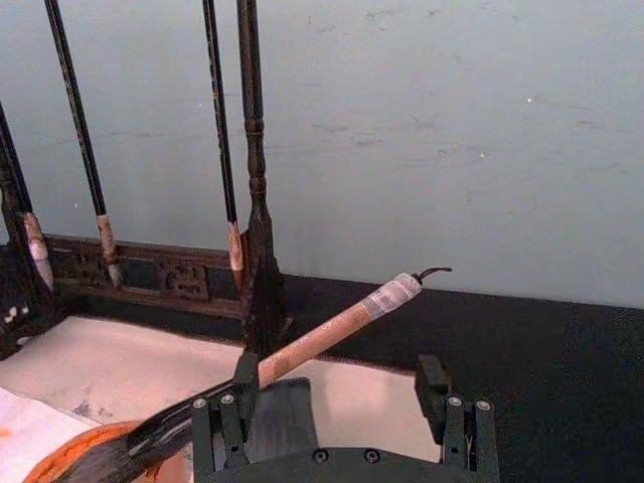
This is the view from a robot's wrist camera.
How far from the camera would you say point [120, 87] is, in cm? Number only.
48.5
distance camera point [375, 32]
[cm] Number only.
38.3
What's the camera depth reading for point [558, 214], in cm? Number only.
40.0
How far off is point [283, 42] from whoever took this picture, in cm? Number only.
41.1
